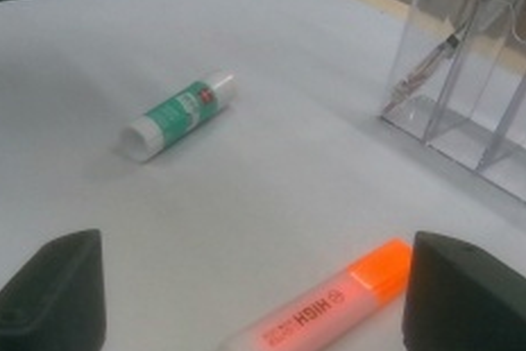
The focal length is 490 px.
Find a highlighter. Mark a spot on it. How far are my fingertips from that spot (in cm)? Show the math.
Where the fingertips would meet: at (249, 257), depth: about 11.2 cm
Highlighter: at (314, 318), depth: about 21.3 cm
Forward = object depth - fingertip depth = 21.3 - 11.2 = 10.1 cm
Right of the fingertips: about 3.6 cm
Down from the fingertips: about 3.2 cm
Distance = sqrt(forward^2 + right^2 + down^2) = sqrt(10.1^2 + 3.6^2 + 3.2^2) = 11.2 cm
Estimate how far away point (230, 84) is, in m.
0.348
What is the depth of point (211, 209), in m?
0.282
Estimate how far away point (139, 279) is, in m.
0.243
